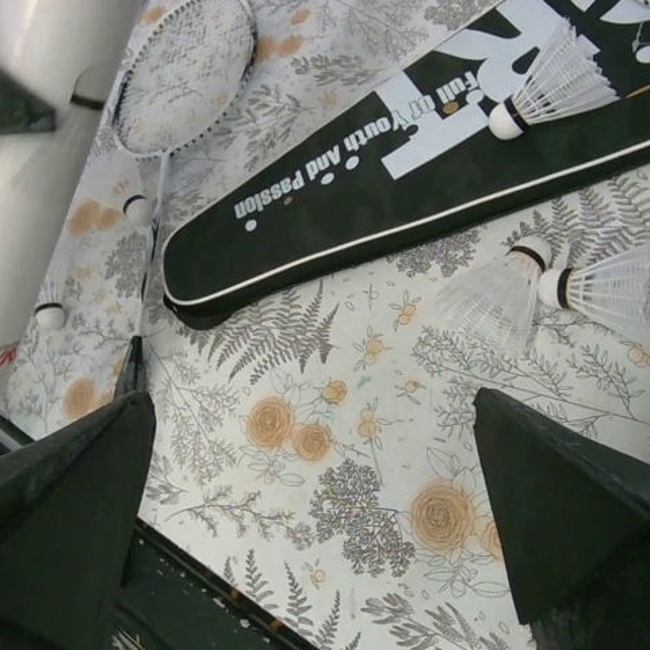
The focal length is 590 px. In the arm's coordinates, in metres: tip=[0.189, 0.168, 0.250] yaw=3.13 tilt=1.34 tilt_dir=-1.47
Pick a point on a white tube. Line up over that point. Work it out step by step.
White tube: pixel (49, 39)
Going straight down, the gripper lands at: (503, 515)
Gap right in the image ≈ -0.139 m
Gap up in the image ≈ 0.203 m
Image right, in the arm's axes = (cos(yaw), sin(yaw)) = (cos(3.13), sin(3.13)) = (-1.000, 0.012)
Image up, in the arm's axes = (-sin(yaw), cos(yaw)) = (-0.012, -1.000)
Move = gap right × image right + gap up × image up = -0.139 × (-1.000, 0.012) + 0.203 × (-0.012, -1.000) = (0.137, -0.205) m
New position = tip + move = (0.189, 0.168) + (0.137, -0.205) = (0.326, -0.037) m
Distance to move = √(0.137² + (-0.205)²) = 0.247 m
Lined up before the move (within 0.02 m)? 0.247 ≥ 0.02, so no
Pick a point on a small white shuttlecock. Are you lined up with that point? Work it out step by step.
Small white shuttlecock: pixel (488, 305)
Going straight down, the gripper lands at: (503, 515)
Gap right in the image ≈ 0.008 m (as if seen from straight overhead; perspective puts the point's pixel left of the landing spot)
Gap up in the image ≈ 0.137 m
Image right, in the arm's axes = (cos(yaw), sin(yaw)) = (cos(3.13), sin(3.13)) = (-1.000, 0.012)
Image up, in the arm's axes = (-sin(yaw), cos(yaw)) = (-0.012, -1.000)
Move = gap right × image right + gap up × image up = 0.008 × (-1.000, 0.012) + 0.137 × (-0.012, -1.000) = (-0.010, -0.137) m
New position = tip + move = (0.189, 0.168) + (-0.010, -0.137) = (0.179, 0.031) m
Distance to move = √((-0.010)² + (-0.137)²) = 0.137 m
Lined up (within 0.02 m)? 0.137 ≥ 0.02, so no
